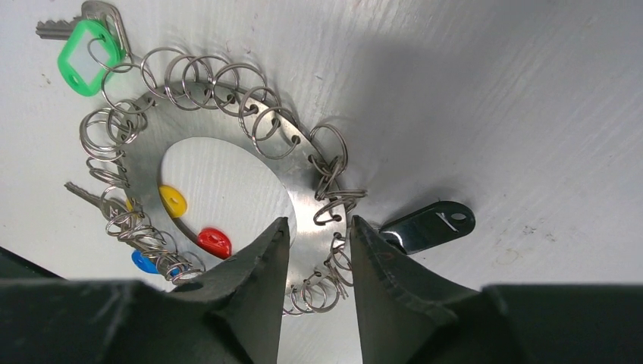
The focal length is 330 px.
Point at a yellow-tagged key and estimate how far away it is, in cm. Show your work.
Pixel: (175, 204)
Edges: (165, 185), (181, 216)
Span in the image = √((181 - 165)² + (216 - 185)²) = 35 px
True span ≈ 2.1 cm
Depth = focal length × true span / span in the image = 330 × 2.1 / 35 = 19.8 cm
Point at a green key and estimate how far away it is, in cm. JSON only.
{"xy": [83, 71], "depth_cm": 16.1}
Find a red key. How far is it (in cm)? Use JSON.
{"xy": [213, 240], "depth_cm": 20.7}
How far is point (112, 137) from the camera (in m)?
0.173
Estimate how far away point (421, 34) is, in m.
0.113
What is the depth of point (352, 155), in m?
0.147
